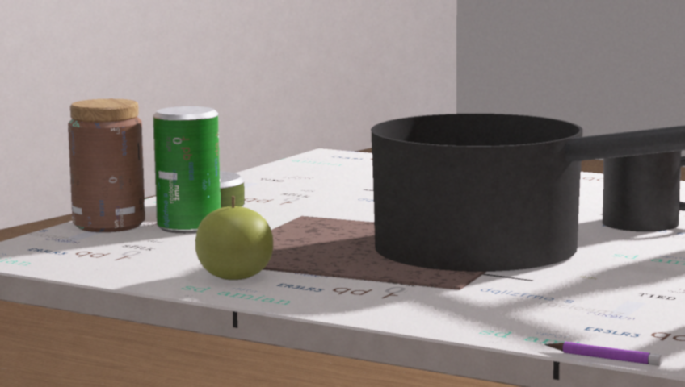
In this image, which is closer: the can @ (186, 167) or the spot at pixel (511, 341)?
spot at pixel (511, 341)
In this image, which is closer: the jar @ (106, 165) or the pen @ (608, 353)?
pen
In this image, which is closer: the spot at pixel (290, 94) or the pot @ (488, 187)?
pot @ (488, 187)
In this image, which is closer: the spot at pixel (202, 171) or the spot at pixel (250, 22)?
spot at pixel (202, 171)
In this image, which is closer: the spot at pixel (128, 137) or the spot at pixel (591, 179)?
spot at pixel (128, 137)
